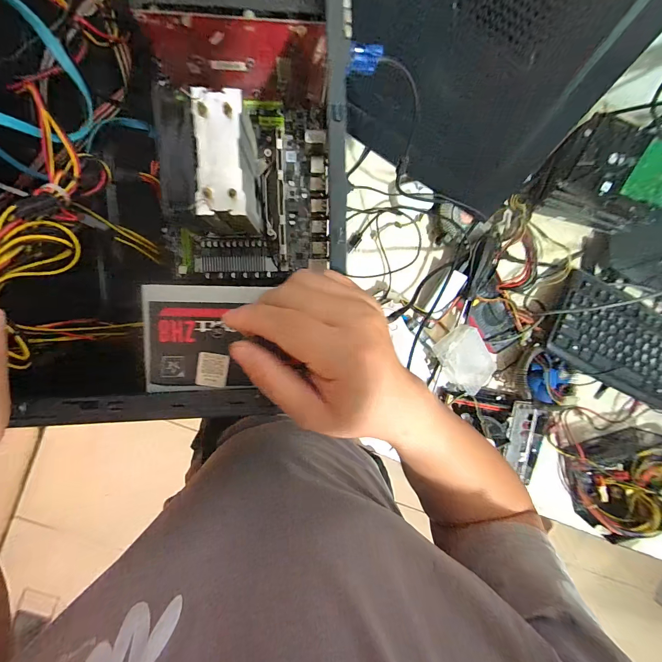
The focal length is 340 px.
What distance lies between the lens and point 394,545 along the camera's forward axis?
0.25m

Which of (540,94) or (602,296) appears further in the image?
(602,296)

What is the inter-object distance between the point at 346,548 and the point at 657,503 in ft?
2.08

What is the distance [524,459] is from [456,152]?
52.0 centimetres

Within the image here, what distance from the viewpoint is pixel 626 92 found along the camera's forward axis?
1.660ft

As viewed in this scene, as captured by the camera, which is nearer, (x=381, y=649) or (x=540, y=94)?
(x=381, y=649)

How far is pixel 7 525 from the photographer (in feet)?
4.20

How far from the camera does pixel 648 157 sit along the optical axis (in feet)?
1.39

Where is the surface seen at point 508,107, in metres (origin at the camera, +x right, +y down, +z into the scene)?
(0.215, -0.271, 0.411)

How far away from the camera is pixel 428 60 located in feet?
1.37

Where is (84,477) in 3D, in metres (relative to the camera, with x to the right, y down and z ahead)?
(-1.002, 0.596, 1.374)

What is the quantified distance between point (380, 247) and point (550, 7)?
325 millimetres

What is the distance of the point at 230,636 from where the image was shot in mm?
197

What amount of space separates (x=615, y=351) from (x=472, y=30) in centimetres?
52.4

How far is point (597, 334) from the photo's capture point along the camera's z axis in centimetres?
56.3

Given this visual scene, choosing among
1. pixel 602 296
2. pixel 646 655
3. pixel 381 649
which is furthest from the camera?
pixel 646 655

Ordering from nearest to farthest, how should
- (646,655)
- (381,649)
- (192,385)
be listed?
(381,649)
(192,385)
(646,655)

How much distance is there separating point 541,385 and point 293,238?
18.95 inches

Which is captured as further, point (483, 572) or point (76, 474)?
point (76, 474)

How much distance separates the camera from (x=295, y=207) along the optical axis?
14.63 inches

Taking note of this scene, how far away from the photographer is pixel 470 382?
1.988 ft

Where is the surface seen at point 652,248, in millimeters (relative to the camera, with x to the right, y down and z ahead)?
(532, -136, 561)

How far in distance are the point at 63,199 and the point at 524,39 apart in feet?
1.55
